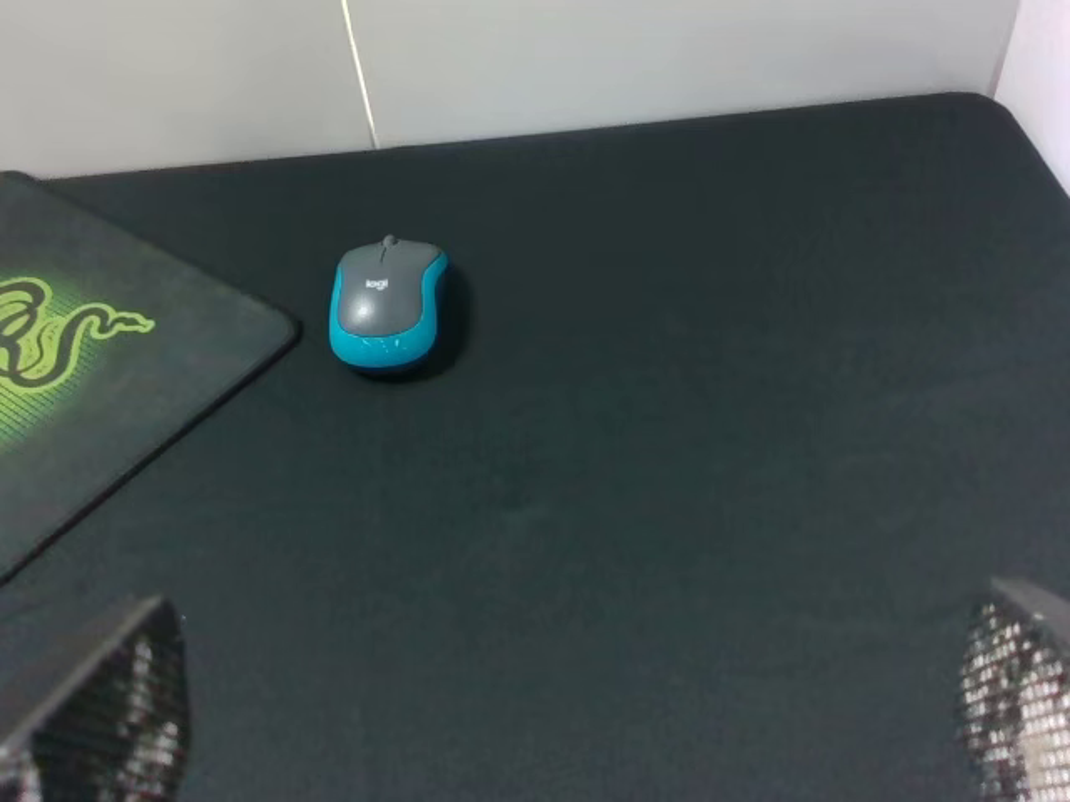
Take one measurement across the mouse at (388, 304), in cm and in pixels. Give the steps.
Physical size ~ 5.5 cm
Edge pixels: (331, 296), (439, 312)
Size in pixels = sqrt((439 - 331)**2 + (312 - 296)**2) = 109 px
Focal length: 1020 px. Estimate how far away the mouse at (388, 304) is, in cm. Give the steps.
Depth = focal length * physical size / size in pixels = 1020 * 5.5 / 109 = 51.5 cm
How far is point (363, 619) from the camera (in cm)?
41.3
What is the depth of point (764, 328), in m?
0.511
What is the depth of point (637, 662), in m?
0.390
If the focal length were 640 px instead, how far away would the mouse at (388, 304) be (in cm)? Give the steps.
Depth = focal length * physical size / size in pixels = 640 * 5.5 / 109 = 32.3 cm
